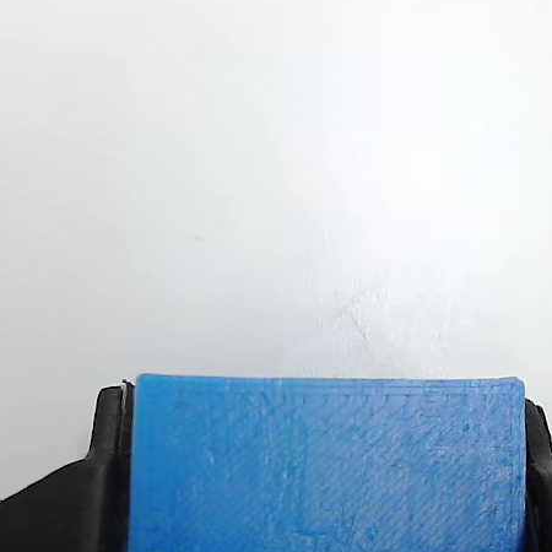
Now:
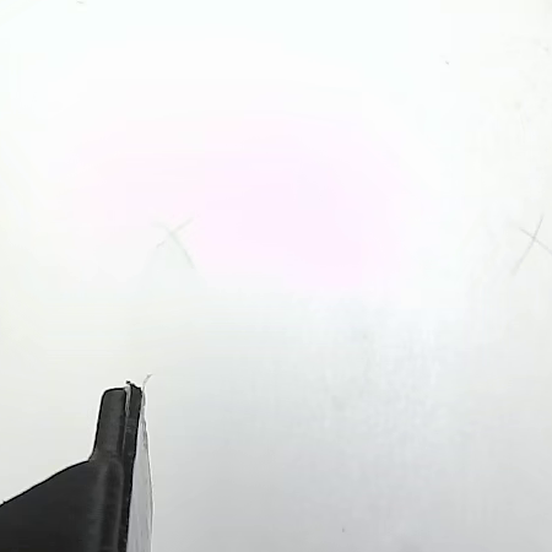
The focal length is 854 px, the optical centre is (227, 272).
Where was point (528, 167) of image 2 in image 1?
out of view
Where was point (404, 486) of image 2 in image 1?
out of view
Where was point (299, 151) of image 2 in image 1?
out of view
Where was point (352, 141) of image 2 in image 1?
out of view
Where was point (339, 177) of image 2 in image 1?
out of view
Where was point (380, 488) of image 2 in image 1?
out of view
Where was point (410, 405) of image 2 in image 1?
out of view
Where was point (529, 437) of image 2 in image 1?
out of view
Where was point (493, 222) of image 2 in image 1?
out of view
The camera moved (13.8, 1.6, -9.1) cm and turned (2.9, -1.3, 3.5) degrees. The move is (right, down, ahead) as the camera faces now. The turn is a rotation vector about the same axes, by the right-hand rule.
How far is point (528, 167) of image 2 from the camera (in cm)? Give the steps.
Match in image 1: out of view, so can't triangulate
Depth ≈ 26.5 cm
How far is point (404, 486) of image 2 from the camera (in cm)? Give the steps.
Match in image 1: out of view, so can't triangulate
Depth ≈ 23.6 cm
